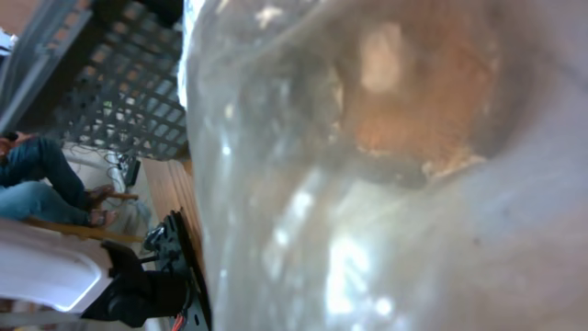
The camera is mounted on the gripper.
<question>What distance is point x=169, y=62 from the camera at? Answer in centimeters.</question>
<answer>~43.7 cm</answer>
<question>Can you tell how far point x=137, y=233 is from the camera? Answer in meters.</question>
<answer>~2.167 m</answer>
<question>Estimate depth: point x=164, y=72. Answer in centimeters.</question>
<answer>~44.3 cm</answer>
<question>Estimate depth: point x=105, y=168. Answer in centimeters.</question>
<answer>~260.4 cm</answer>
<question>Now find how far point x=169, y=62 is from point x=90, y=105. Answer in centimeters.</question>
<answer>~12.9 cm</answer>
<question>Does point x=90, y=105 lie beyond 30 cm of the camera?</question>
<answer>Yes</answer>
